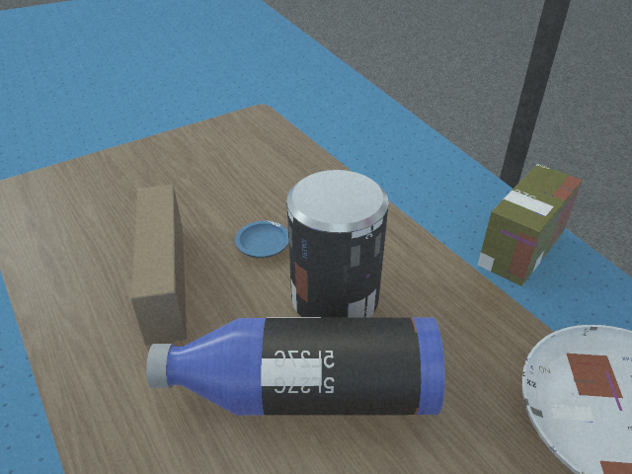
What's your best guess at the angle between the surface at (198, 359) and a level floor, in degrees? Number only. 37
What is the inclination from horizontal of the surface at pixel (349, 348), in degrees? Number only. 17
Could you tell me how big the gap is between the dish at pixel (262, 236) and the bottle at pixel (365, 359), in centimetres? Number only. 10.8
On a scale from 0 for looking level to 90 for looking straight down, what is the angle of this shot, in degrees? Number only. 41
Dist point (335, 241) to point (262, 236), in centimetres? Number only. 16.5
